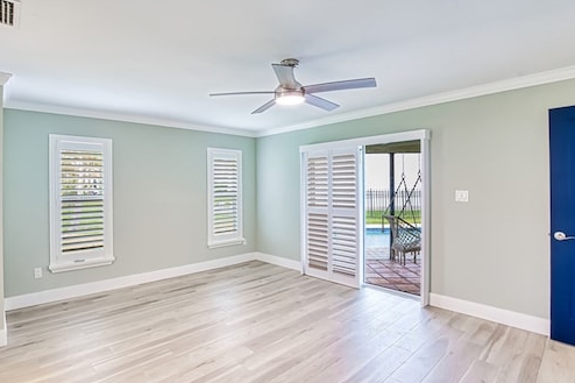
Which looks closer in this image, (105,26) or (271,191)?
(105,26)

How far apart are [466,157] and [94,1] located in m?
3.82

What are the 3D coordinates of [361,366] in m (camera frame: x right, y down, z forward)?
(0.58, 1.41, 2.75)

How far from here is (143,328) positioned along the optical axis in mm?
3255

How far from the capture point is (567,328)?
328 cm

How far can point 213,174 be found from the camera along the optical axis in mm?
5694

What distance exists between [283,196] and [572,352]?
402 cm

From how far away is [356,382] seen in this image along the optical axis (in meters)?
2.51

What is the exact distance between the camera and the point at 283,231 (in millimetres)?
5964

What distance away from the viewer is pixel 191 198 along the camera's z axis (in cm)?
539

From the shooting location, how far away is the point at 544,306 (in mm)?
3491

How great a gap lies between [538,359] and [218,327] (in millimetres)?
2817

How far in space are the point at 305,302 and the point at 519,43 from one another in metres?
3.28

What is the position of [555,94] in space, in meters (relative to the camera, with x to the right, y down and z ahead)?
(2.50, -0.91, 3.43)

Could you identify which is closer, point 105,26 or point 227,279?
point 105,26

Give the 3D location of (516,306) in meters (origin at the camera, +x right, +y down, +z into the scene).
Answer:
(2.31, 1.18, 3.64)

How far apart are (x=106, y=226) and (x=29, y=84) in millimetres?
2023

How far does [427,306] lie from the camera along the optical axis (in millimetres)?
4154

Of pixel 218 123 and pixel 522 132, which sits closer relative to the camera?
pixel 522 132

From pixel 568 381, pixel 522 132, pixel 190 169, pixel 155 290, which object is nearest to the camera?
pixel 568 381

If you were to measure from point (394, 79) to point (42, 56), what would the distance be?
3.16 metres

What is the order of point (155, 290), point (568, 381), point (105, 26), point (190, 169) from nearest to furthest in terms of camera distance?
point (105, 26) < point (568, 381) < point (155, 290) < point (190, 169)

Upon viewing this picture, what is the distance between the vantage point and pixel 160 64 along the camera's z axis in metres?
2.76
